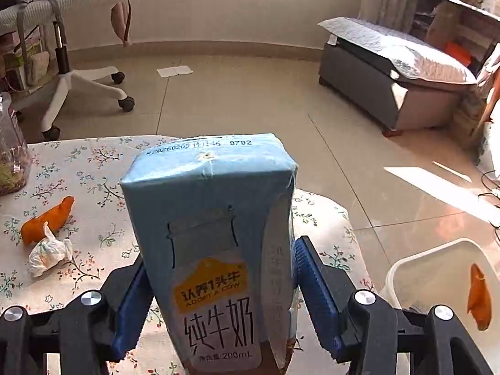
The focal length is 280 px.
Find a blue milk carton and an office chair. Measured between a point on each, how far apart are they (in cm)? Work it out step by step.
Blue milk carton: at (215, 250), depth ≈ 8.6 cm
Office chair: at (60, 8), depth ≈ 62.8 cm
Offset across the image ≈ 72.7 cm
Depth offset = 62.8 - 8.6 = 54.2 cm
Distance = √(offset across the image² + depth offset²) = √(72.7² + 54.2²) = 90.7 cm
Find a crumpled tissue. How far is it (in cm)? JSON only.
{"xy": [49, 255], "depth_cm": 25.5}
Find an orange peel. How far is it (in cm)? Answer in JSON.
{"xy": [48, 216], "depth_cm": 29.1}
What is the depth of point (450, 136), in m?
1.15
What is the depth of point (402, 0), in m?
1.21
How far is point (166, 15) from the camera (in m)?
1.49
